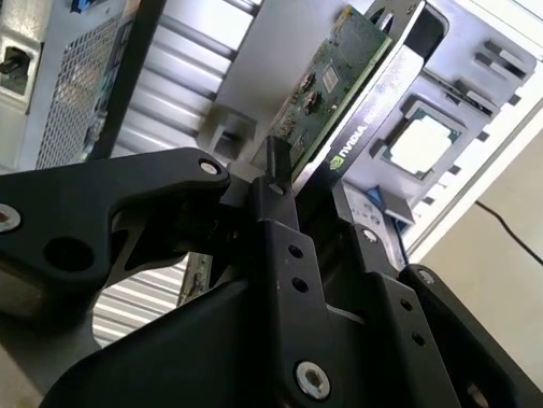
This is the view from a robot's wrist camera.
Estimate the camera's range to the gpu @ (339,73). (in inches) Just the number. 5.4
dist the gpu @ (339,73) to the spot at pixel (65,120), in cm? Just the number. 18.5
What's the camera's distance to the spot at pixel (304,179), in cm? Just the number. 13.2
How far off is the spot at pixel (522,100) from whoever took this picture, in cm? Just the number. 35.6
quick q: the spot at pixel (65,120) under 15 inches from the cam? Yes.
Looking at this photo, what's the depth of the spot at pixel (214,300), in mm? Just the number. 79
